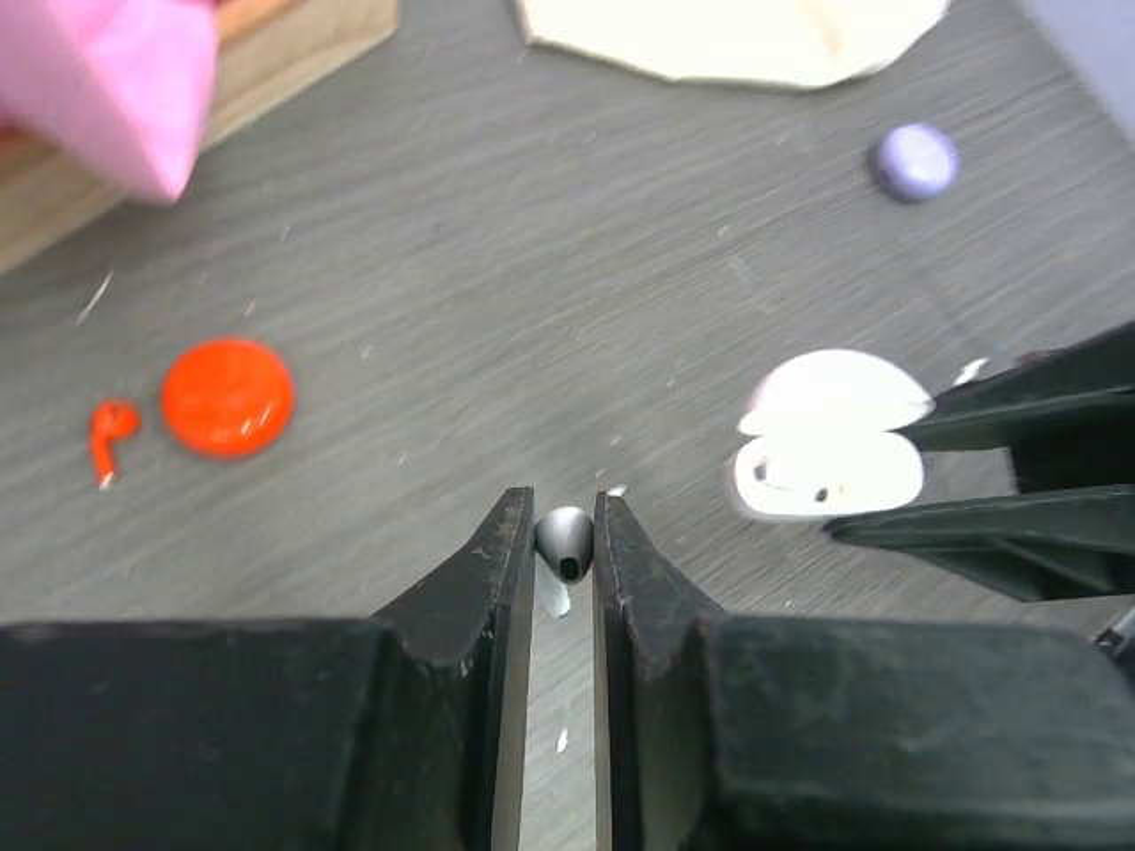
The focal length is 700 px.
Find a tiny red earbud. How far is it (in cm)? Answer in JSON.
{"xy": [116, 421], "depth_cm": 26.9}
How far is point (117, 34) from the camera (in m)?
0.24
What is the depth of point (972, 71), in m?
0.50
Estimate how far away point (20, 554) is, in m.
0.25
